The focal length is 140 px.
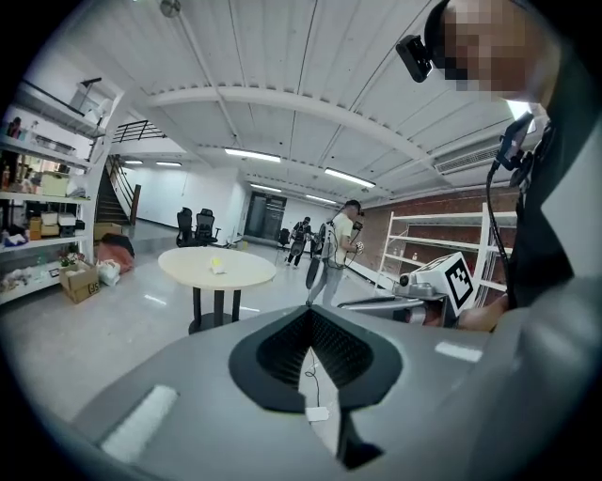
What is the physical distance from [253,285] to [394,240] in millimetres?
3749

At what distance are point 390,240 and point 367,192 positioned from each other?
4.610 feet

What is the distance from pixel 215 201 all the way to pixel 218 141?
84.58 inches

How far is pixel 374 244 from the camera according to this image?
4428mm

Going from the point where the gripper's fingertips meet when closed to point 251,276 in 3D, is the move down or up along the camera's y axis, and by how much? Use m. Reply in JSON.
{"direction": "down", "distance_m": 0.237}

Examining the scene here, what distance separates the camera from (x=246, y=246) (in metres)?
4.937

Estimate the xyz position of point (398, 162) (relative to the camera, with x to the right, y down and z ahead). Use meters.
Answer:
(1.871, -1.531, 2.423)

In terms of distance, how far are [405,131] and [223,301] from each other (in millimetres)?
3023

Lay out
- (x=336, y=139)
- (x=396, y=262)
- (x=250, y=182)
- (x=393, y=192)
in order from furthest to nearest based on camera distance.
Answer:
(x=250, y=182)
(x=393, y=192)
(x=396, y=262)
(x=336, y=139)

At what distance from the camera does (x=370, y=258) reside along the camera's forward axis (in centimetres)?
451.5

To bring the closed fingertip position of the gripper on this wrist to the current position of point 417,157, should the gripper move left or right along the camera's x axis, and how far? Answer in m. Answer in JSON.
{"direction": "right", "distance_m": 1.820}

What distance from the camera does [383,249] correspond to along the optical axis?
3.991 m

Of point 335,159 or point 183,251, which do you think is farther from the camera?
point 335,159

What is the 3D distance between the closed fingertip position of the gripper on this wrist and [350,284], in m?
4.016

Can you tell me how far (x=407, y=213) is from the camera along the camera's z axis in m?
3.321

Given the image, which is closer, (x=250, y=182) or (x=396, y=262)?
(x=396, y=262)

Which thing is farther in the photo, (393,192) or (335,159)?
(393,192)

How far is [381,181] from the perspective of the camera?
3.526 m

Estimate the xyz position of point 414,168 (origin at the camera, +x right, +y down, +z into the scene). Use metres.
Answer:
(2.268, -1.441, 2.415)

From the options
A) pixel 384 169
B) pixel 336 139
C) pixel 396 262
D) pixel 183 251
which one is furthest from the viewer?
pixel 396 262

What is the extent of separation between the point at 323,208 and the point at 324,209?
0.055 meters

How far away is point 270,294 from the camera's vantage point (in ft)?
7.741

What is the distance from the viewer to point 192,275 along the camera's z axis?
725 millimetres

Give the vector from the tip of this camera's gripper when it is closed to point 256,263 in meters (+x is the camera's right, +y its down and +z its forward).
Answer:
(-0.499, 0.209, 1.230)

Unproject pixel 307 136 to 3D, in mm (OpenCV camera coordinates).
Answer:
(10, -1907, 2384)

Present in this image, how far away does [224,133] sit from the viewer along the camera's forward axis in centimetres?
247.3

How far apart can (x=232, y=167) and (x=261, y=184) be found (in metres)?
1.186
